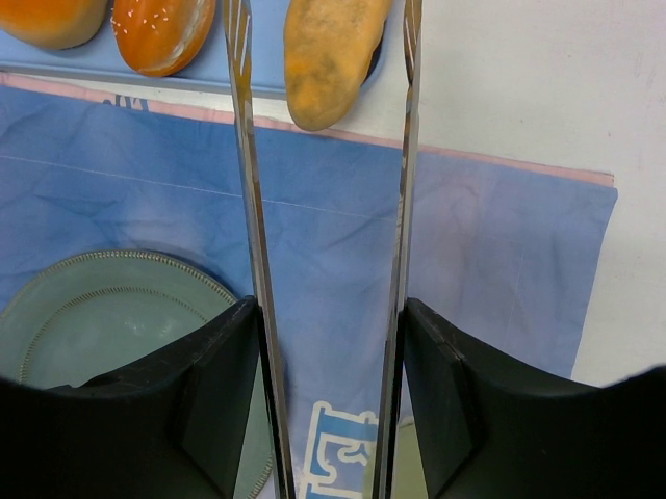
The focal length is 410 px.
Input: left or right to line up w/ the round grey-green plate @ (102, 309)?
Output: left
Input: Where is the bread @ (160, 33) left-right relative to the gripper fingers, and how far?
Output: left: 10.1 centimetres
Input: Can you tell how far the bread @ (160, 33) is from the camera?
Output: 24.1 centimetres
